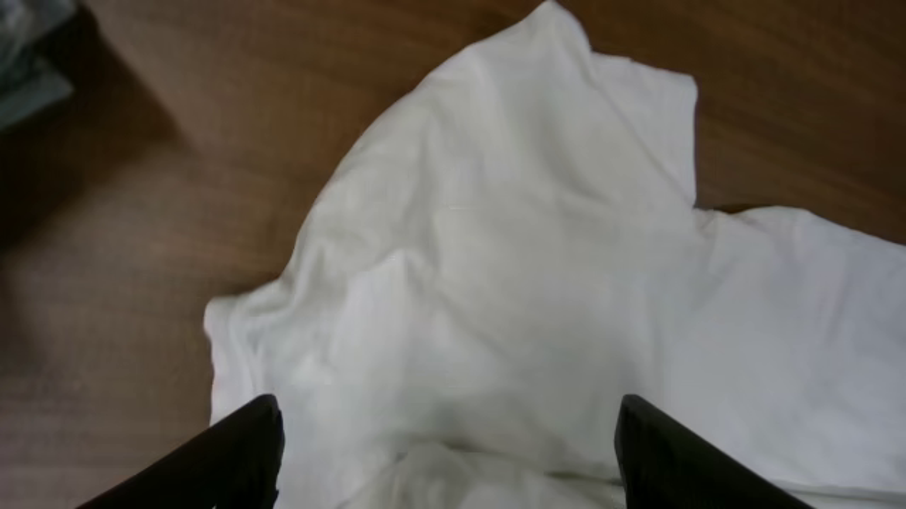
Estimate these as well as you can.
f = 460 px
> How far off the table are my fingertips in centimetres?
I'd estimate 13.4 centimeters.
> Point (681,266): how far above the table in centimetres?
It's 0.0 centimeters up.
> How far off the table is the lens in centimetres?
The camera is at 22.5 centimeters.
